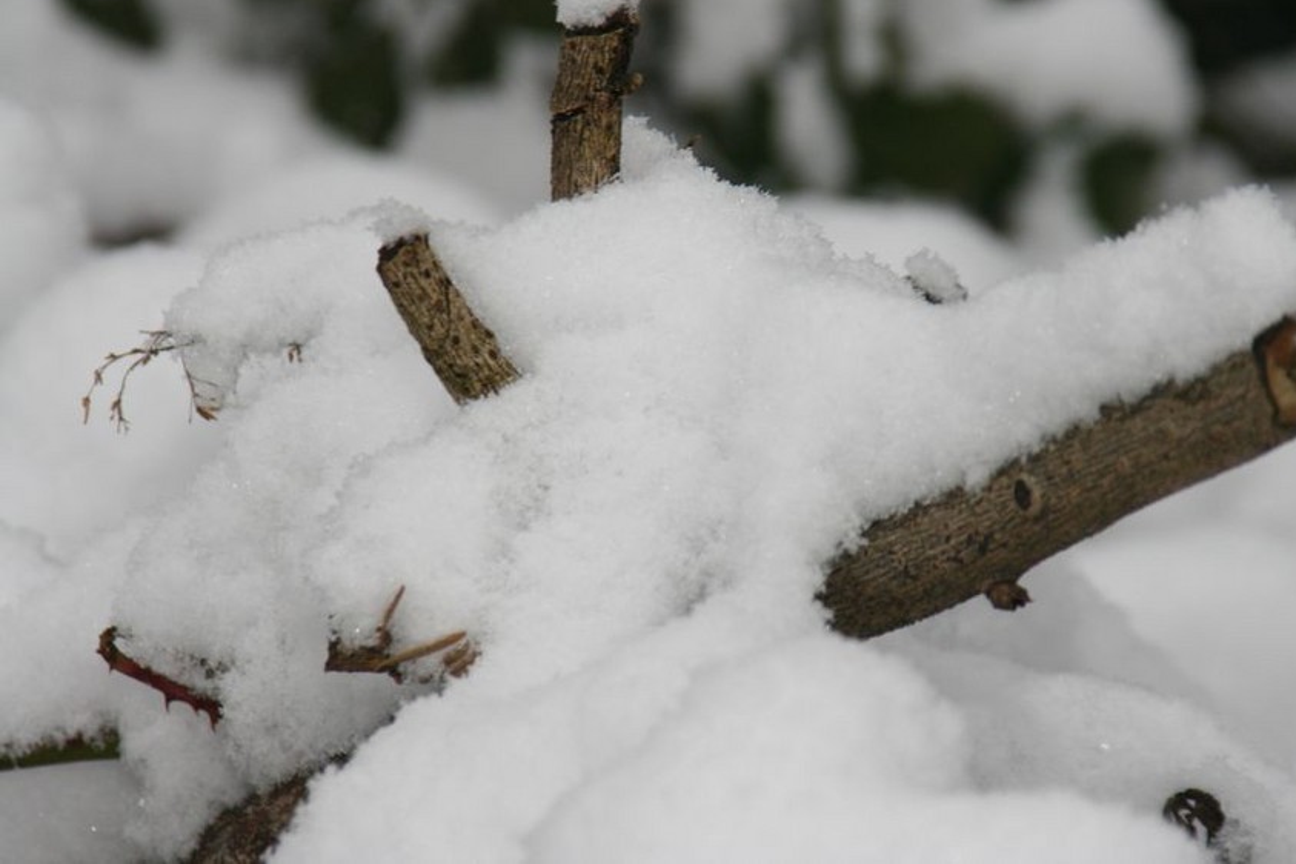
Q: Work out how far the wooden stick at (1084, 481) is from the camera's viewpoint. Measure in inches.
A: 17.0 inches
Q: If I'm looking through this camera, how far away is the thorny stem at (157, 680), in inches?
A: 18.5 inches
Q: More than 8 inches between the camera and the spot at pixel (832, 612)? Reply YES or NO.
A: YES
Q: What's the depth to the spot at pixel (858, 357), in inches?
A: 18.1 inches
